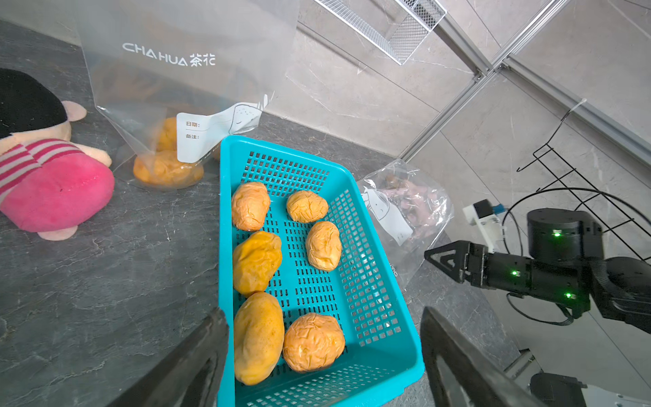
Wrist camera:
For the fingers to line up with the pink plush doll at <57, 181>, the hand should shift 29 centimetres left.
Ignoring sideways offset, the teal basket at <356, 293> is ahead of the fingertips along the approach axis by 22 centimetres.
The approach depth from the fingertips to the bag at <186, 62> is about 20 centimetres.
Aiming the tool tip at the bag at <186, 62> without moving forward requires 14 centimetres left and 10 centimetres up.
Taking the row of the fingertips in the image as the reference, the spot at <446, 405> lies below it.
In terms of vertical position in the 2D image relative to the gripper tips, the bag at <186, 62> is further up.
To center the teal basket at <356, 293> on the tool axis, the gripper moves 5 centimetres right and 23 centimetres down.
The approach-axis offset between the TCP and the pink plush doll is 16 centimetres.
